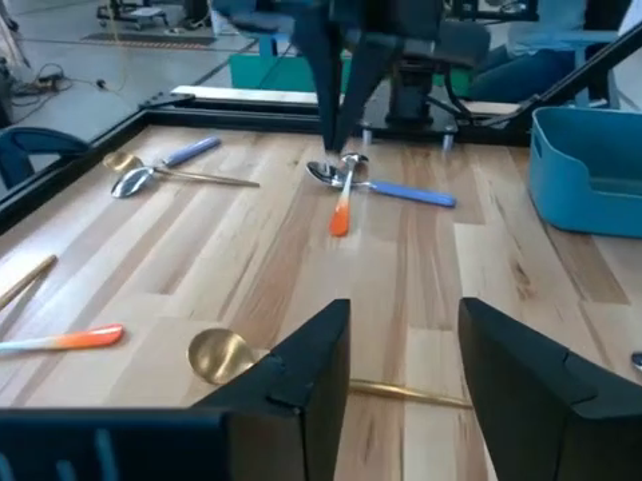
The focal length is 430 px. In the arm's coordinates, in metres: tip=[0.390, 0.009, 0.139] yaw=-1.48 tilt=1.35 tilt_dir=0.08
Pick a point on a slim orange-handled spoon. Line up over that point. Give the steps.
Slim orange-handled spoon: pixel (337, 226)
Where the gripper would land: below the image
Offset right in the image ≈ -0.037 m
Offset up in the image ≈ 0.275 m
Image right, in the arm's axes = (cos(yaw), sin(yaw)) = (cos(-1.48), sin(-1.48)) = (0.091, -0.996)
Image up, in the arm's axes = (-sin(yaw), cos(yaw)) = (0.996, 0.091)
Move = offset right × image right + offset up × image up = -0.037 × (0.091, -0.996) + 0.275 × (0.996, 0.091) = (0.271, 0.062) m
New position = tip + move = (0.390, 0.009) + (0.271, 0.062) = (0.661, 0.071) m
Distance to move = √(0.271² + 0.062²) = 0.278 m
Lined up before moving (within 0.02 m)? 0.278 ≥ 0.02, so no
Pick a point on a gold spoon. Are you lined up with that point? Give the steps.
Gold spoon: pixel (222, 356)
Where the gripper would land: below the image
Offset right in the image ≈ -0.098 m
Offset up in the image ≈ 0.106 m
Image right, in the arm's axes = (cos(yaw), sin(yaw)) = (cos(-1.48), sin(-1.48)) = (0.091, -0.996)
Image up, in the arm's axes = (-sin(yaw), cos(yaw)) = (0.996, 0.091)
Move = offset right × image right + offset up × image up = -0.098 × (0.091, -0.996) + 0.106 × (0.996, 0.091) = (0.097, 0.107) m
New position = tip + move = (0.390, 0.009) + (0.097, 0.107) = (0.487, 0.116) m
Distance to move = √(0.097² + 0.107²) = 0.144 m
Lined up (within 0.02 m)? 0.144 ≥ 0.02, so no
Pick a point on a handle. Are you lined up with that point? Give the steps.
Handle: pixel (391, 189)
Where the gripper would land: below the image
Offset right in the image ≈ 0.015 m
Offset up in the image ≈ 0.346 m
Image right, in the arm's axes = (cos(yaw), sin(yaw)) = (cos(-1.48), sin(-1.48)) = (0.091, -0.996)
Image up, in the arm's axes = (-sin(yaw), cos(yaw)) = (0.996, 0.091)
Move = offset right × image right + offset up × image up = 0.015 × (0.091, -0.996) + 0.346 × (0.996, 0.091) = (0.346, 0.017) m
New position = tip + move = (0.390, 0.009) + (0.346, 0.017) = (0.736, 0.026) m
Distance to move = √(0.346² + 0.017²) = 0.346 m
Lined up (within 0.02 m)? 0.346 ≥ 0.02, so no
